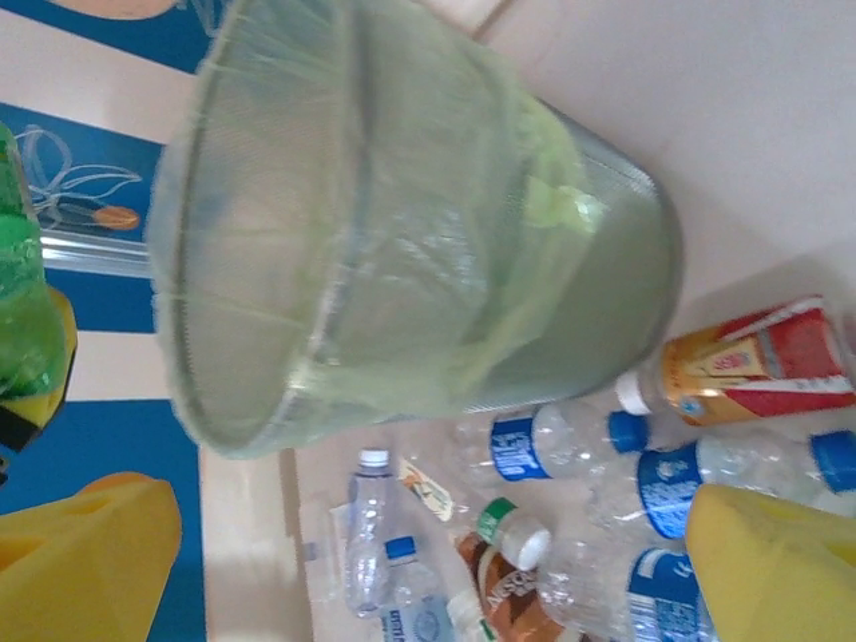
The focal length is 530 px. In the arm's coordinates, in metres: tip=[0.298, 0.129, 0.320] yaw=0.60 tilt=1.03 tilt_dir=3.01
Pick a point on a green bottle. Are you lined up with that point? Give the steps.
Green bottle: at (31, 321)
Spot straight below the gripper: right of the picture
Gap right in the picture ≈ -0.198 m
Gap up in the picture ≈ 0.049 m
Picture right, in the arm's axes = (cos(yaw), sin(yaw)) = (cos(0.60), sin(0.60)) = (0.825, 0.565)
Picture up, in the arm's axes = (-sin(yaw), cos(yaw)) = (-0.565, 0.825)
Move = gap right × picture right + gap up × picture up = -0.198 × (0.825, 0.565) + 0.049 × (-0.565, 0.825) = (-0.191, -0.071) m
Target = tip + move = (0.298, 0.129) + (-0.191, -0.071) = (0.107, 0.058) m
Length of the move = √((-0.191)² + (-0.071)²) = 0.204 m
Lined up (within 0.02 m)? 0.204 ≥ 0.02, so no
